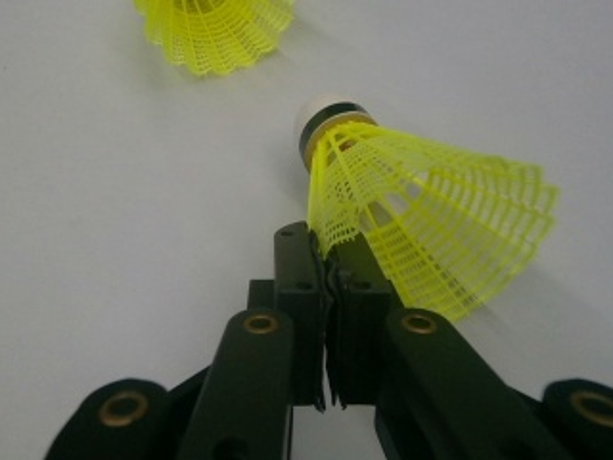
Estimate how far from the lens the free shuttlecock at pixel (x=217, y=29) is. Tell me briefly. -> The camera is separated from the free shuttlecock at pixel (x=217, y=29) by 184 mm.
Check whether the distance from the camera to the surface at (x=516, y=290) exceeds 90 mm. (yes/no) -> yes
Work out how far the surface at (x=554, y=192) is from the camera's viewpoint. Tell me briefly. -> From the viewpoint of this photo, the surface at (x=554, y=192) is 144 mm away.
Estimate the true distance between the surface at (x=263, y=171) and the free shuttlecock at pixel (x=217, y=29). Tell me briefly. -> Between the surface at (x=263, y=171) and the free shuttlecock at pixel (x=217, y=29), the distance is 80 mm.
